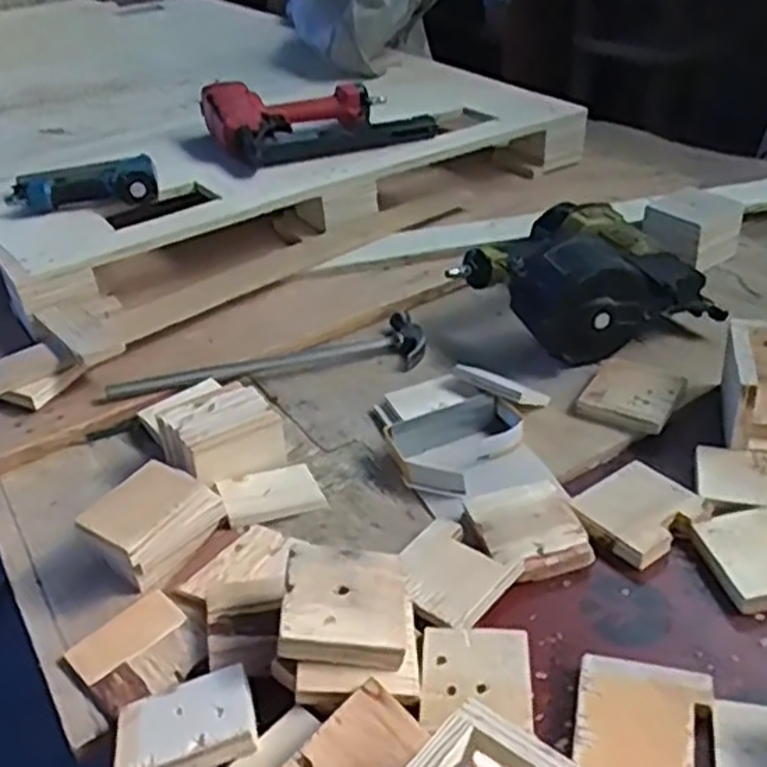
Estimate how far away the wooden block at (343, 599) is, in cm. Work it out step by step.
Edge pixels: (280, 607), (407, 607)
True size across the view ≈ 9.4 cm
Apparent size = 407 - 280 = 127 px
Focal length ≈ 820 px
Depth = focal length · true size / apparent size = 820 · 9.4 / 127 = 60.7 cm
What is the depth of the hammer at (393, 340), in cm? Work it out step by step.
Edge pixels: (106, 387), (425, 352)
True size across the view ≈ 37.8 cm
Apparent size = √((425 - 106)² + (387 - 352)²) = 321 px
Depth = focal length · true size / apparent size = 820 · 37.8 / 321 = 96.6 cm
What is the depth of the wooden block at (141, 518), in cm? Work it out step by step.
Edge pixels: (114, 570), (210, 488)
True size across the view ≈ 11.2 cm
Apparent size = √((210 - 114)² + (570 - 488)²) = 126 px
Depth = focal length · true size / apparent size = 820 · 11.2 / 126 = 72.9 cm
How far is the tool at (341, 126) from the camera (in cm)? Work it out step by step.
Edge pixels: (206, 126), (442, 129)
True size across the view ≈ 37.7 cm
Apparent size = √((442 - 206)² + (129 - 126)²) = 236 px
Depth = focal length · true size / apparent size = 820 · 37.7 / 236 = 131.0 cm
